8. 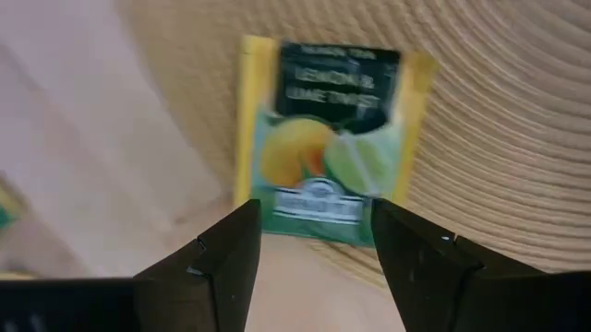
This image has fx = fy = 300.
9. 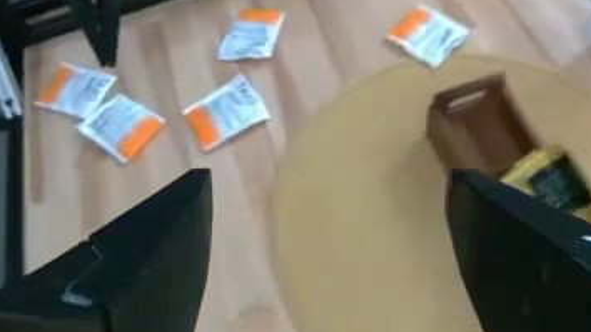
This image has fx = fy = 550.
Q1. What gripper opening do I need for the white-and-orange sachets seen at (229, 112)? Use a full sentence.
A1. Width-wise, the white-and-orange sachets seen at (229, 112) comes in at 8.4 cm.

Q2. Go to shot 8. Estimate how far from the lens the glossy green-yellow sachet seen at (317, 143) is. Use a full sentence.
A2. Measured from the camera, the glossy green-yellow sachet seen at (317, 143) is 11.1 cm away.

